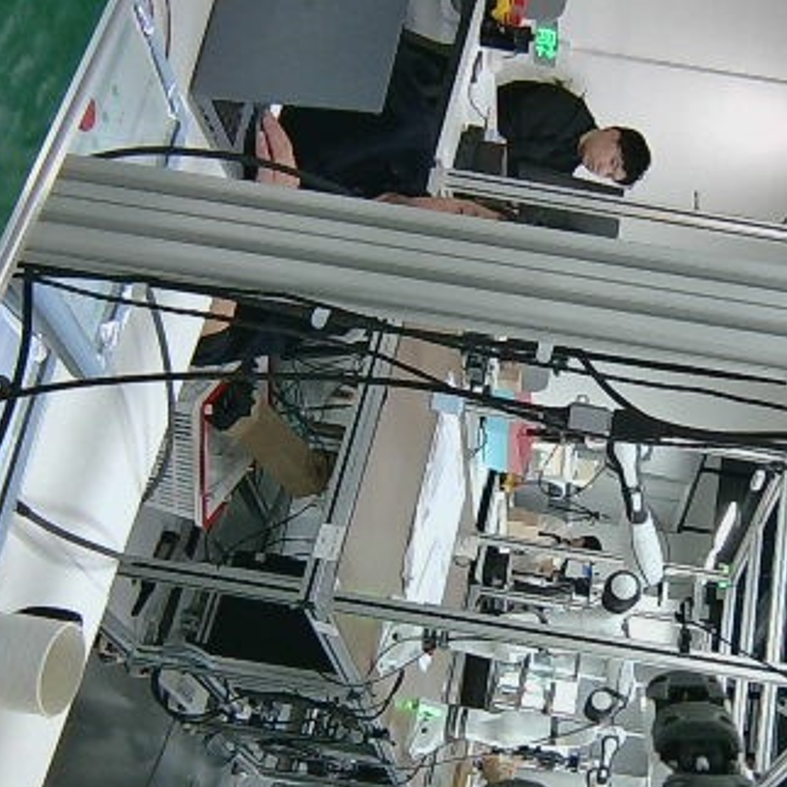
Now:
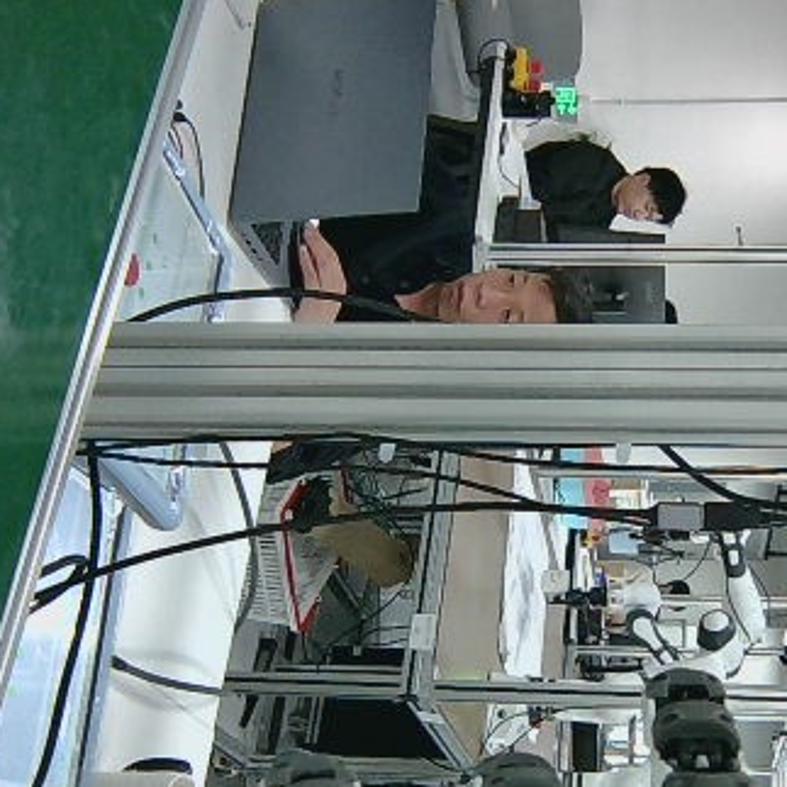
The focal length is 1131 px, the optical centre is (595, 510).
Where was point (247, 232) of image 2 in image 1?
[206, 107]
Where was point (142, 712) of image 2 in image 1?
[39, 562]
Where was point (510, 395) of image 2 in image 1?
[447, 282]
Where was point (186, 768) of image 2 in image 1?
[76, 620]
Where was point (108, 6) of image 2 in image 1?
out of view
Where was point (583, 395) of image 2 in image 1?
[516, 293]
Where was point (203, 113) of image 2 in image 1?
out of view
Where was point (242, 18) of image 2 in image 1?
out of view
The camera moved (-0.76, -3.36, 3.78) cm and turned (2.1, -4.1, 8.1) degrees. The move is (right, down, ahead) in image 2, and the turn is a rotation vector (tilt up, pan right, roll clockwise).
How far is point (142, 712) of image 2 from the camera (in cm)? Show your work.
Same point in image 1: (39, 562)
Lens distortion: small
Corrected for the turn = (39, 562) rotated by (-2.1, 4.1, -8.1) degrees = (149, 671)
Disparity in y = 671 - 712 = -41 px
Pixels from centre = 671 - 510 = 161 px
Depth = (focal length × move down - pixels from centre × move ahead) / disparity = (1131 × (-3.36) - 161 × 3.78) / (-41) = (-3800.16 - 608.58) / (-41) = -4408.74 / (-41) = 107.5 cm
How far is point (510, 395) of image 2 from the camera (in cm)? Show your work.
Same point in image 1: (447, 282)
Lens distortion: small
Corrected for the turn = (447, 282) rotated by (-2.1, 4.1, -8.1) degrees = (502, 343)
Disparity in y = 343 - 395 = -52 px
Pixels from centre = 343 - 510 = -167 px
Depth = (focal length × move down - pixels from centre × move ahead) / disparity = (1131 × (-3.36) - (-167) × 3.78) / (-52) = (-3800.16 - (-631.26)) / (-52) = -3168.9 / (-52) = 60.9 cm
